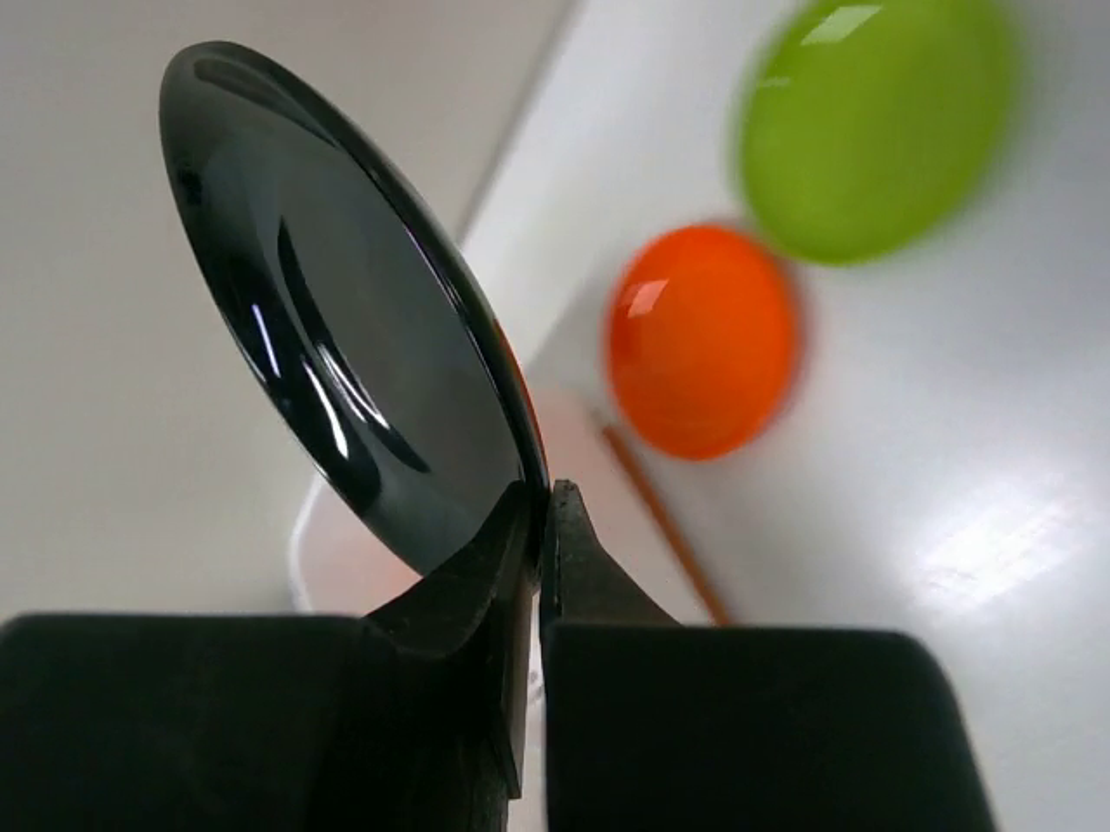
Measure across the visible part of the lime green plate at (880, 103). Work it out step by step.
True size: about 14.1 cm
Edges: (739, 131), (1003, 131)
Size in pixels = 1003 - 739 = 264 px
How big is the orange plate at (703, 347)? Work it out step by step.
True size: about 15.1 cm
Edges: (702, 226), (702, 458)
Size in pixels = 458 - 226 = 232 px
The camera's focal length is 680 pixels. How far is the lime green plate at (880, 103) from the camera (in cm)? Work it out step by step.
Distance = focal length * true size / size in pixels = 680 * 14.1 / 264 = 36.3 cm
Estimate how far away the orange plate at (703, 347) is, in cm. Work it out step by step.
Distance = focal length * true size / size in pixels = 680 * 15.1 / 232 = 44.3 cm
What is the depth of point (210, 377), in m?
0.629
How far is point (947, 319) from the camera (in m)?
0.340
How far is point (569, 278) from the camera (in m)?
0.546
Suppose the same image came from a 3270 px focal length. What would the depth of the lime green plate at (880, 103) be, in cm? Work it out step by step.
Distance = focal length * true size / size in pixels = 3270 * 14.1 / 264 = 174.6 cm
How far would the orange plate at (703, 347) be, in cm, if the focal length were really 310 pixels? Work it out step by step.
Distance = focal length * true size / size in pixels = 310 * 15.1 / 232 = 20.2 cm
